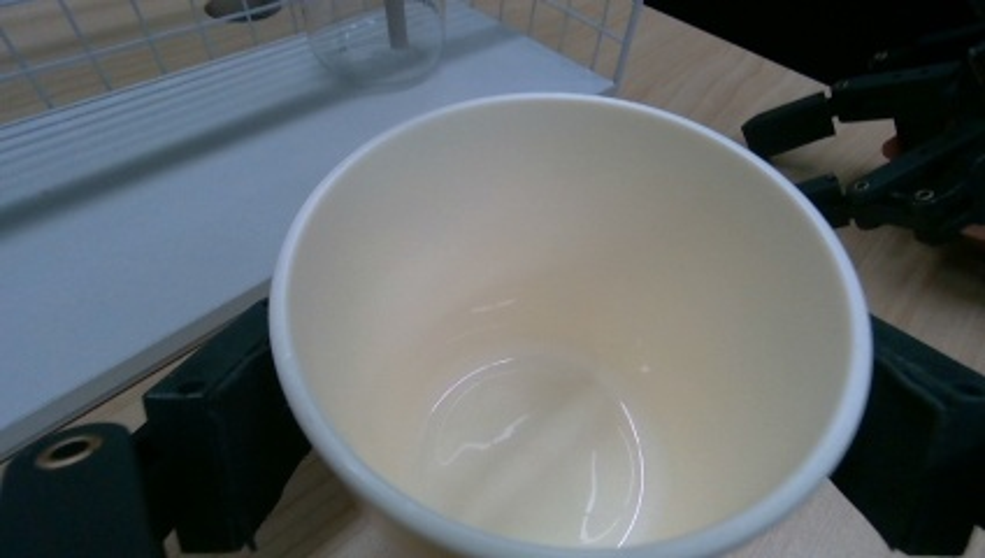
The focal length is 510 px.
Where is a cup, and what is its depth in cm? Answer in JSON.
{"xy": [570, 303], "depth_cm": 13.5}
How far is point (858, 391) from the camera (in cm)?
6.4
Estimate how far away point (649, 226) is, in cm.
10.9
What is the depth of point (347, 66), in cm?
24.8
